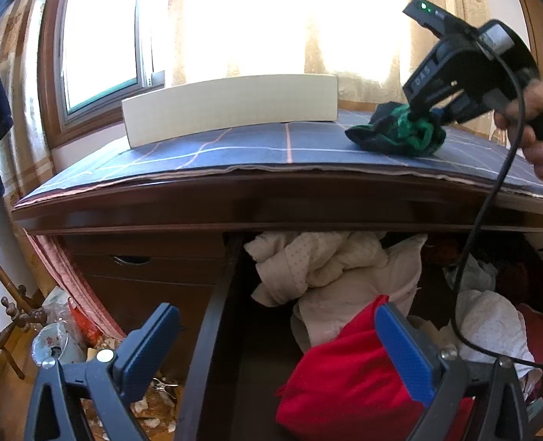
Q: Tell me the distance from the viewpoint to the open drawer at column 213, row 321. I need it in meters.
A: It's about 0.144 meters away.
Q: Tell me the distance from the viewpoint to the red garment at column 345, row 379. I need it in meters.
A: It's about 0.108 meters away.
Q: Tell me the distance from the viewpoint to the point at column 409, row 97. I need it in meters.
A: It's about 0.160 meters away.
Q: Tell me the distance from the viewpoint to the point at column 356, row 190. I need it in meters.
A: It's about 0.168 meters away.
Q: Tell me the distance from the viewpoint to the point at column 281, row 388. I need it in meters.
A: It's about 0.144 meters away.
